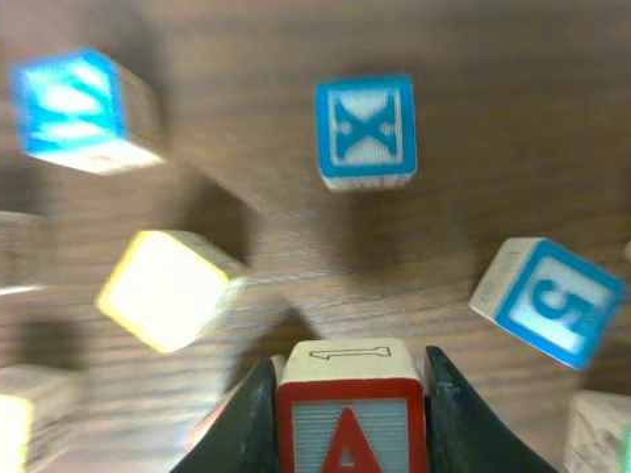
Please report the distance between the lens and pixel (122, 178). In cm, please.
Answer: 17.3cm.
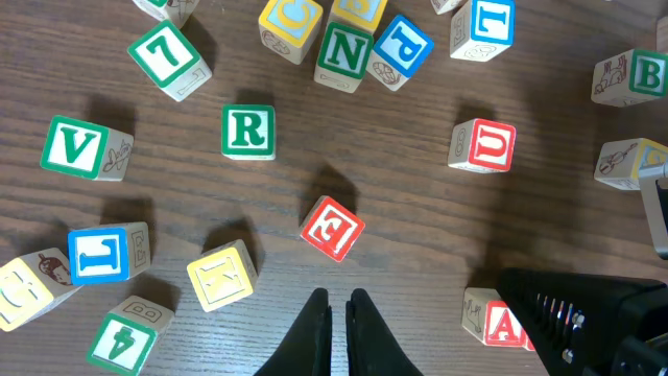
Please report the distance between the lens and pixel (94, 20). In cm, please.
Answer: 21.3cm.
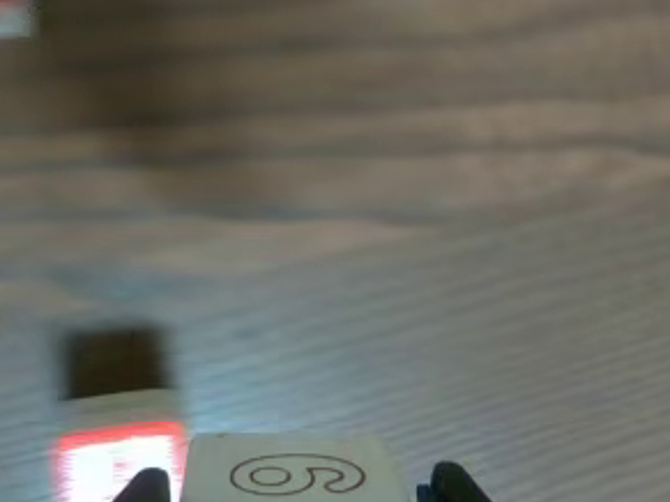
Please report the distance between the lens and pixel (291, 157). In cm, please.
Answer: 20.9cm.
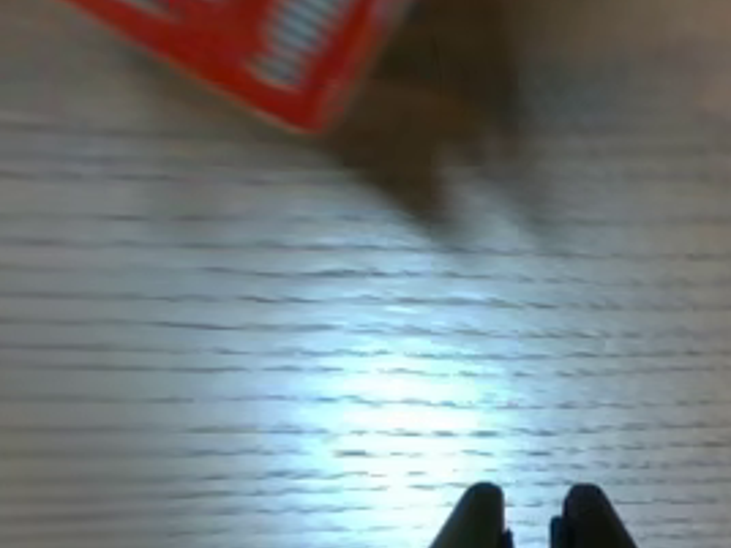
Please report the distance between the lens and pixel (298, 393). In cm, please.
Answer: 12.8cm.
